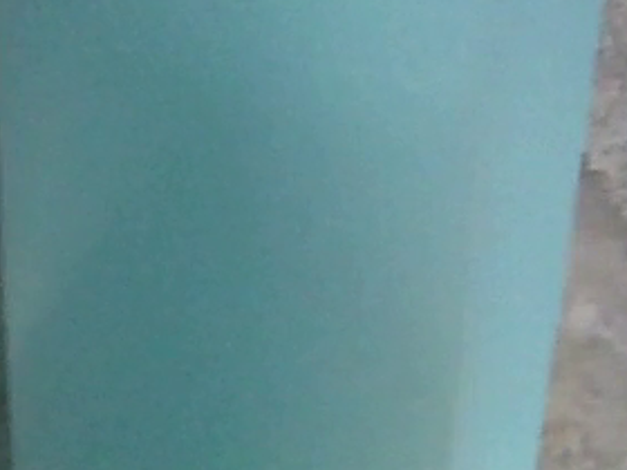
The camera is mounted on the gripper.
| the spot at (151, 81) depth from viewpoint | 6.2cm. |
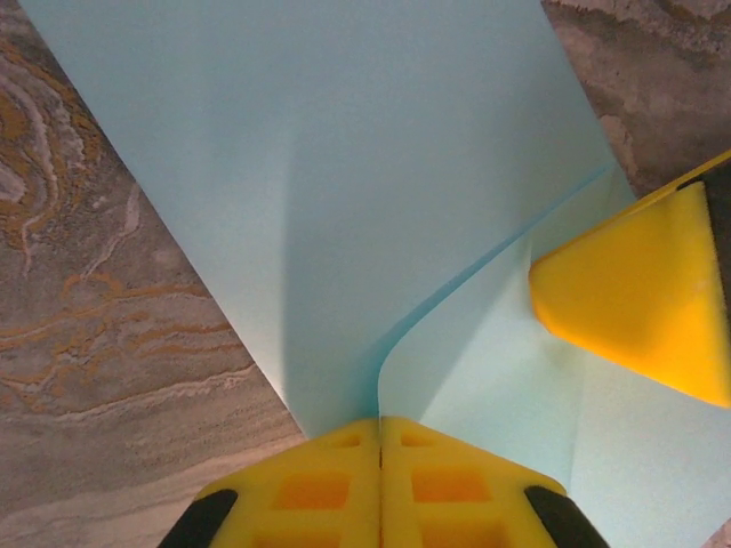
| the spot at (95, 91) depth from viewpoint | 8.1cm. |
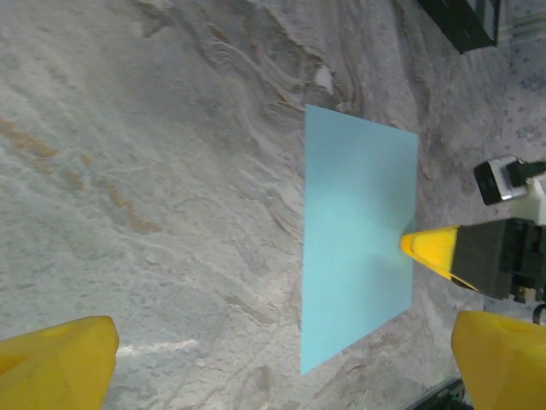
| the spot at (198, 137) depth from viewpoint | 17.3cm. |
